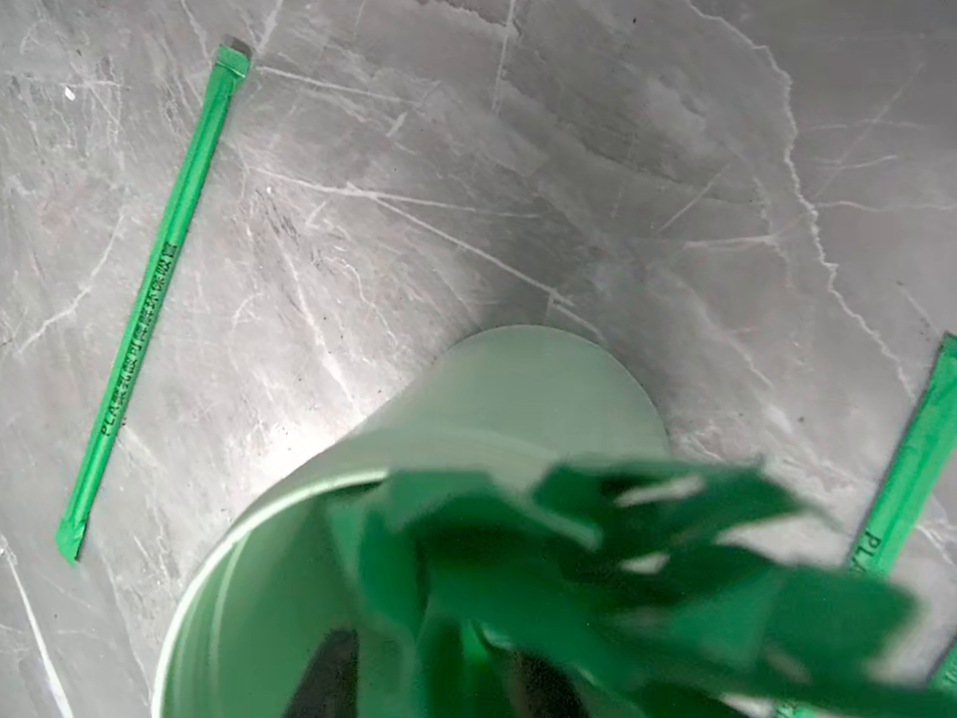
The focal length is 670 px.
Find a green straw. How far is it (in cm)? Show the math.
Location: (233, 65)
Edges: (67, 558), (236, 50)
Size in pixels = √((236 − 67)² + (558 − 50)²) = 535 px
Real size ≈ 23.3 cm
Distance from the camera = focal length × real size / size in pixels = 670 × 23.3 / 535 = 29.2 cm
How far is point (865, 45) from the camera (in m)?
0.218
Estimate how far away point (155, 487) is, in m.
0.304
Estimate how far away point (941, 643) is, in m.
0.224
